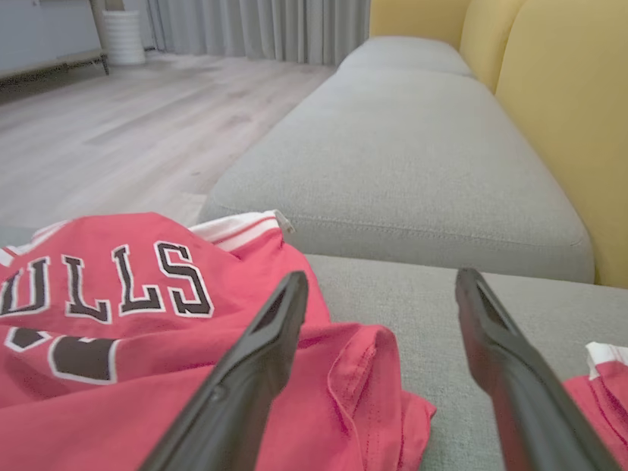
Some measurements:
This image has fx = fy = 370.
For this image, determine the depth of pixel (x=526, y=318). Estimated at 0.270 meters.
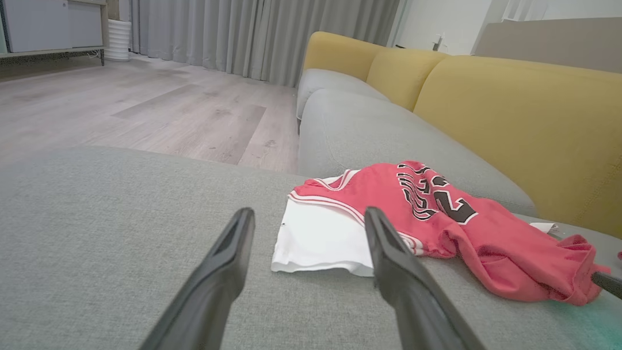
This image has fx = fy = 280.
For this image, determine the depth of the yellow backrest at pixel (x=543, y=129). Estimated at 0.778 meters.
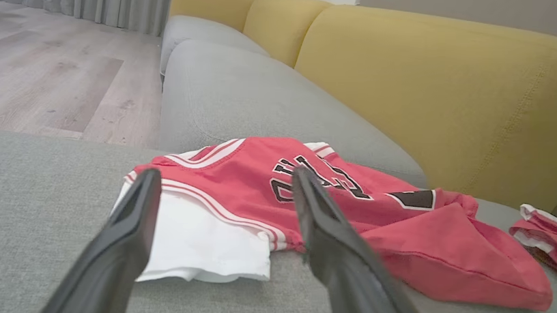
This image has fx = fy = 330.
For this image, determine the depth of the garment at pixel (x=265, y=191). Estimated at 0.329 meters.
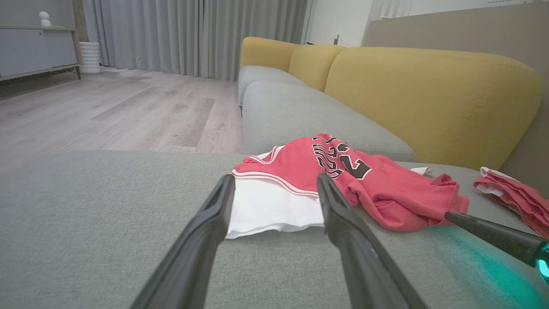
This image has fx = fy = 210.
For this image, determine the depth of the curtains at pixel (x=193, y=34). Estimated at 3.086 meters.
